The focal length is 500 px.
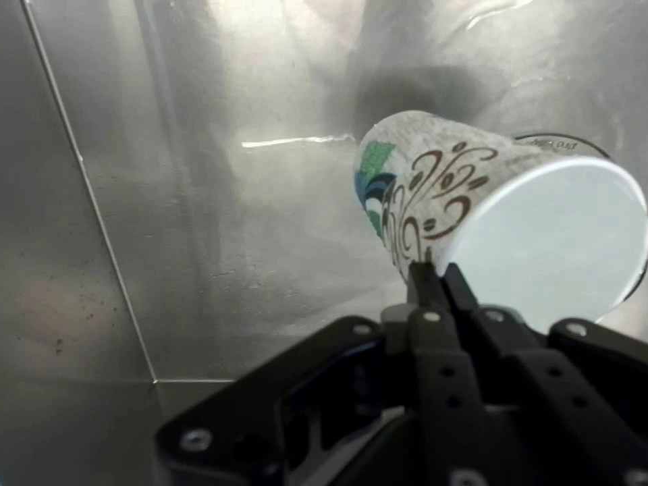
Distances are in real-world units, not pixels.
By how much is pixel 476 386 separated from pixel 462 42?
0.713 ft

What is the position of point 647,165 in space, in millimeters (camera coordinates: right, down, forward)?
(190, -45, 285)

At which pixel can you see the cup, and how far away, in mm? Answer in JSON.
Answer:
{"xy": [429, 178], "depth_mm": 181}

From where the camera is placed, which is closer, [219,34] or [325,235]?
[219,34]

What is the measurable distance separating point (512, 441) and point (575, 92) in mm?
240

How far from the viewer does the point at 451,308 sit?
5.44 inches

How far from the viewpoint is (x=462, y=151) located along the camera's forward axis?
181 millimetres

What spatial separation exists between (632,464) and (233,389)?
69 millimetres

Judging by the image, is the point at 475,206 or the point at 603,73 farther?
the point at 603,73

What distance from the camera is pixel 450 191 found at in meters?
0.17

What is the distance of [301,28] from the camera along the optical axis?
0.26 meters

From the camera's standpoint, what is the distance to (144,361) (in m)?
0.39

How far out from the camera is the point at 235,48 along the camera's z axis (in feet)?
0.88

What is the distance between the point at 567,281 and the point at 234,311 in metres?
0.24

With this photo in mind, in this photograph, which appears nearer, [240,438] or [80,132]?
[240,438]

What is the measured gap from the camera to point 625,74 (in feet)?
0.85

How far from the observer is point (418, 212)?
0.579 feet

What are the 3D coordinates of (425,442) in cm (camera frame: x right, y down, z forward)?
(1.6, 3.1, 7.6)
